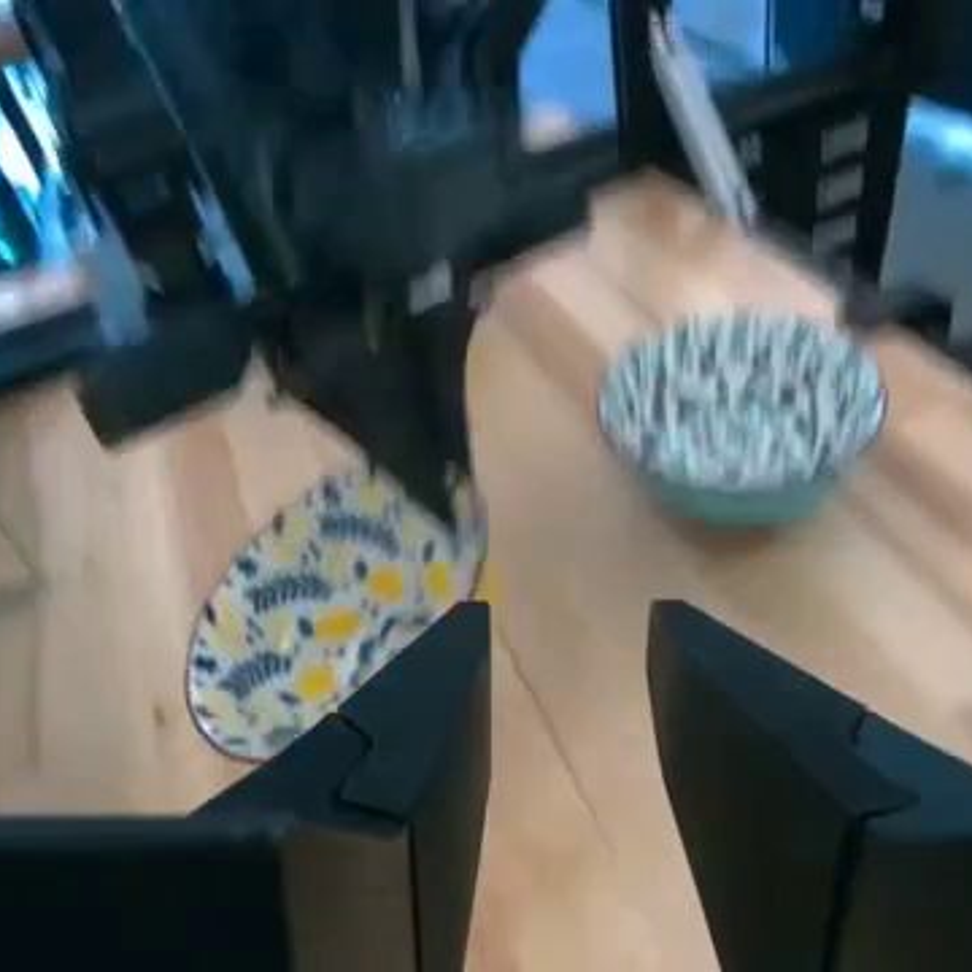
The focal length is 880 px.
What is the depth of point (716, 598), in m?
0.371
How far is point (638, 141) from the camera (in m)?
0.661
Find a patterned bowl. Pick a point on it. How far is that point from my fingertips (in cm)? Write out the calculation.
Where the fingertips would meet: at (575, 648), depth ≈ 11.0 cm
Patterned bowl: at (743, 395), depth ≈ 42.8 cm
Forward = object depth − fingertip depth = 42.8 − 11.0 = 31.8 cm
Right of the fingertips ≈ 11.2 cm
Down from the fingertips ≈ -6.8 cm
Straight-line distance = √(forward² + right² + down²) = √(31.8² + 11.2² + (-6.8)²) = 34.4 cm
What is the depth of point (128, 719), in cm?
37.4
